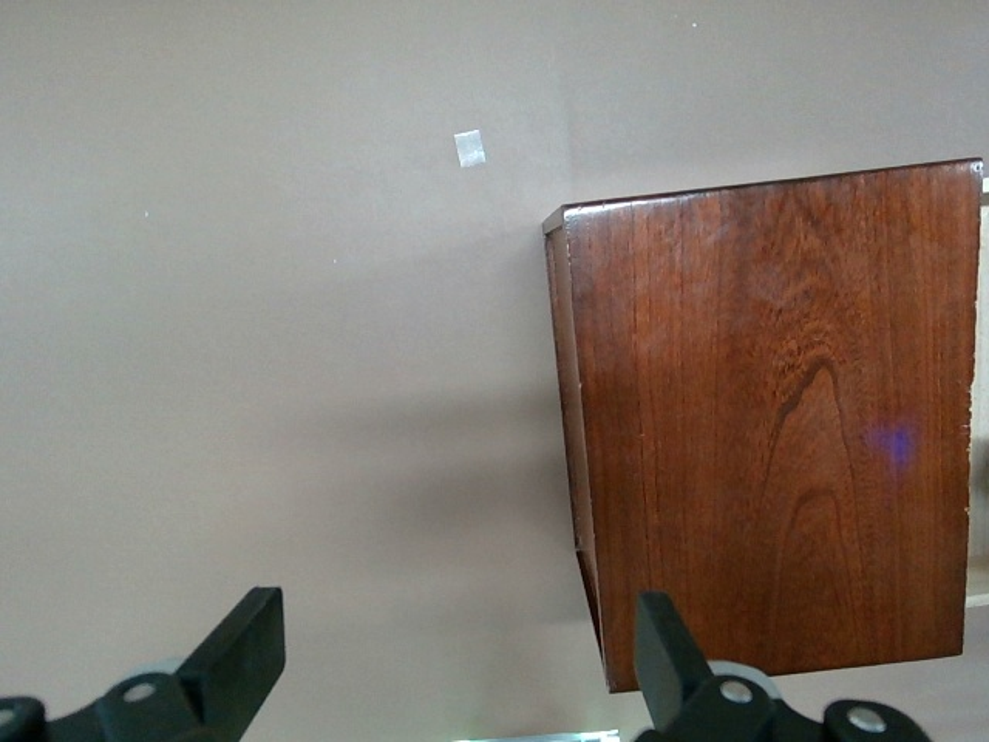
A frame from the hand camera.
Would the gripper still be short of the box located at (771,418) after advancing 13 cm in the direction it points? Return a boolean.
True
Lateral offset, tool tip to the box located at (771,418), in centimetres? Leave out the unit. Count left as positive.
-18.7
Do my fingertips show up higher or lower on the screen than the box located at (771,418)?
Lower
